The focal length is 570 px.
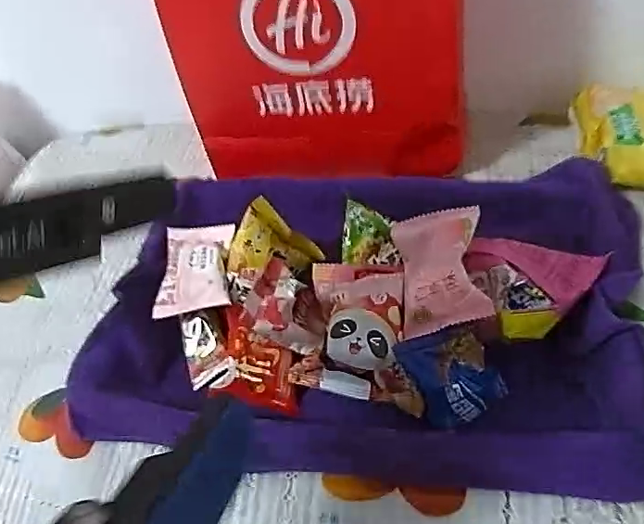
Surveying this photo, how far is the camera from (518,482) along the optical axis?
273mm

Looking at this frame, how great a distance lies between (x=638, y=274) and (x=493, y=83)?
26.1 cm

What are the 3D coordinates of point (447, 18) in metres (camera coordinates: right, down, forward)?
(0.078, -0.164, 0.354)

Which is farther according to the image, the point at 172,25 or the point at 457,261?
the point at 172,25

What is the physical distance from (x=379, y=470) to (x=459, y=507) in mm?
47

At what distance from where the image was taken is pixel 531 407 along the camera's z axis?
306 mm

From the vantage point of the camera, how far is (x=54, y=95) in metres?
0.611

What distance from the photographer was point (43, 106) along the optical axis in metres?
0.626

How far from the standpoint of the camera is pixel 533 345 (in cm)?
33.3

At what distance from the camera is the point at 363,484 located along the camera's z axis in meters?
0.301

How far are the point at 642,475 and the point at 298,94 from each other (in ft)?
1.137

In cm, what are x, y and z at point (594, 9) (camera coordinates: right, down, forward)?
(23.0, -22.5, 42.6)

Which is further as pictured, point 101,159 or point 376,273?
point 101,159

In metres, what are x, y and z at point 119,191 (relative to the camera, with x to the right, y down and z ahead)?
(-0.059, -0.019, 0.157)

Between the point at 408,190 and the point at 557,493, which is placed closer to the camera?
the point at 557,493

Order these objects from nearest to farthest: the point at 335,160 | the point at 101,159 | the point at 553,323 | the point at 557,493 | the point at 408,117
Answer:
the point at 557,493, the point at 553,323, the point at 408,117, the point at 335,160, the point at 101,159

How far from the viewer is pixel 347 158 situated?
0.461 m

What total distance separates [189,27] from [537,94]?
327 mm

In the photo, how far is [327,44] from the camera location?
0.384m

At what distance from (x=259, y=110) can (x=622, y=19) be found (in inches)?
12.88

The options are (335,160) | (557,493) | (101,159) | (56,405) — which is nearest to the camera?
(557,493)

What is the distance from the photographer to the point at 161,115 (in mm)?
607

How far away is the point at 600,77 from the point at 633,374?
1.062 ft
